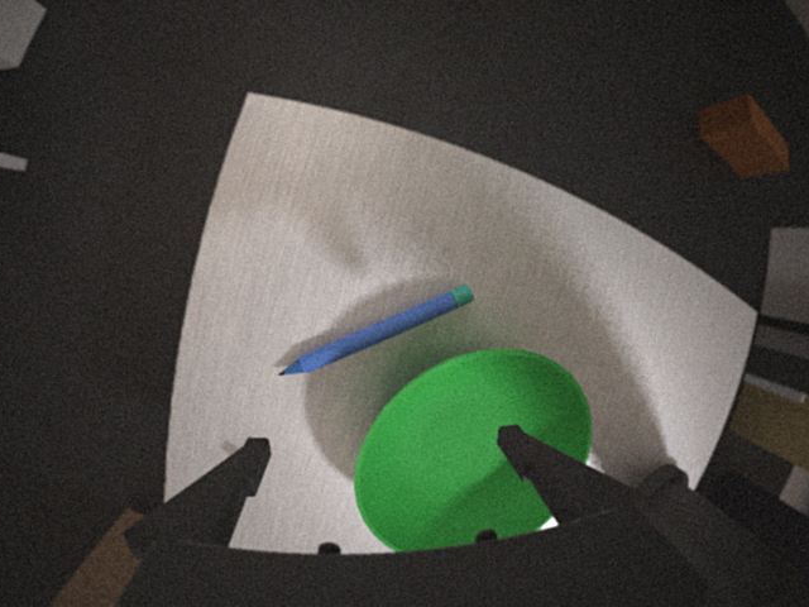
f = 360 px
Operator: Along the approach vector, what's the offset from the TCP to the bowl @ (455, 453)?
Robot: 86 millimetres
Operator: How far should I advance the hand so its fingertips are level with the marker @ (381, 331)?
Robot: 81 millimetres
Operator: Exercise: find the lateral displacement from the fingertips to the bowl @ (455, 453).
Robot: 57 millimetres to the right
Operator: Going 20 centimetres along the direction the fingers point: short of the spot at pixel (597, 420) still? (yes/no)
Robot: no
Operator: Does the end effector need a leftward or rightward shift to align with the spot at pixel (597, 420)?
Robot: right
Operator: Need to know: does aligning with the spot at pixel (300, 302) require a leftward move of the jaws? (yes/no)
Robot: yes
